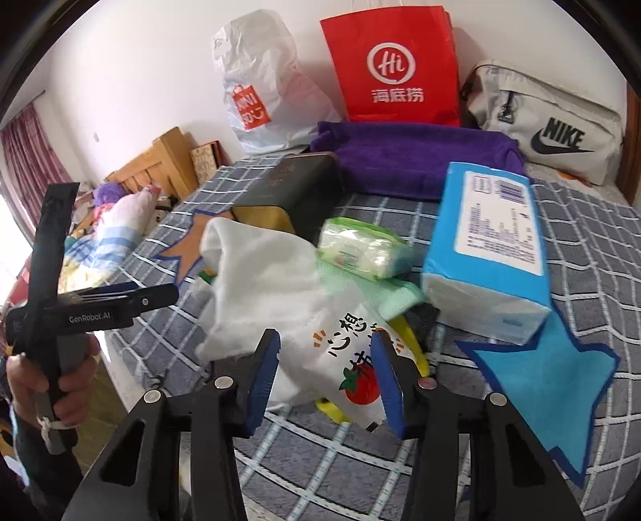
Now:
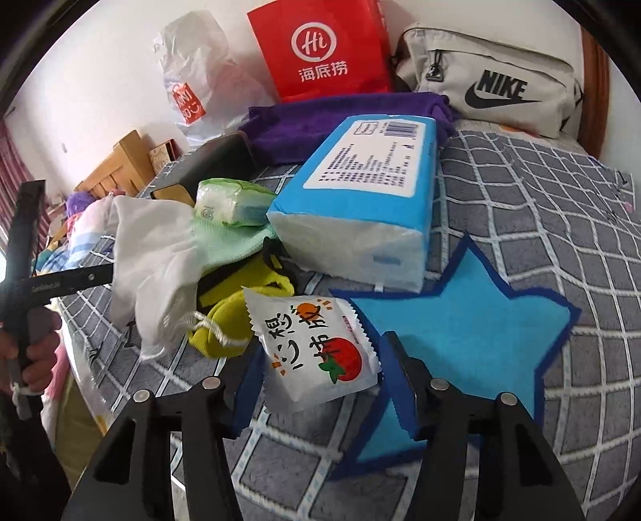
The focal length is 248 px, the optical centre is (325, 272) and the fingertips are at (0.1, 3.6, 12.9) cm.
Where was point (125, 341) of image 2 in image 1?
[206, 376]
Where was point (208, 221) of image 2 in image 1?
[346, 268]
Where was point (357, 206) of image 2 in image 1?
[506, 280]
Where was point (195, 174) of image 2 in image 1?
[292, 198]
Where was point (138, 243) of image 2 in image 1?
[251, 281]
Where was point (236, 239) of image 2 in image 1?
[376, 292]
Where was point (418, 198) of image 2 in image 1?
[545, 276]
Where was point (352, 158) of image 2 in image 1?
[487, 224]
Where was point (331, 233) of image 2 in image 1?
[479, 299]
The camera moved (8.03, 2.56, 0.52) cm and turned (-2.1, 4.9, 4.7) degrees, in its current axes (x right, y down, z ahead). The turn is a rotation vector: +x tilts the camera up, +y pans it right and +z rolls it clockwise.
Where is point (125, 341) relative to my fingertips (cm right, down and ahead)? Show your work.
Same point in image 1: (206, 376)
Lens distortion: too large to triangulate
Depth ≈ 17.1 cm
Right of the camera ≈ -19.1 cm
Down from the camera ≈ 6.6 cm
Offset = (right, down, depth) - fingertips = (-19.1, 6.6, 17.1) - (0.1, 3.6, 12.9) = (-19.2, 3.0, 4.2) cm
If I closed now, would that point be between the fingertips? no
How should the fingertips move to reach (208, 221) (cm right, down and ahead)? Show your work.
Same point in image 1: (346, 268)
Lens distortion: too large to triangulate
Depth ≈ 15.5 cm
Right of the camera ≈ -8.1 cm
Down from the camera ≈ -3.5 cm
Offset = (right, down, depth) - fingertips = (-8.1, -3.5, 15.5) - (0.1, 3.6, 12.9) = (-8.2, -7.1, 2.6) cm
If I closed now, would that point be between the fingertips? no
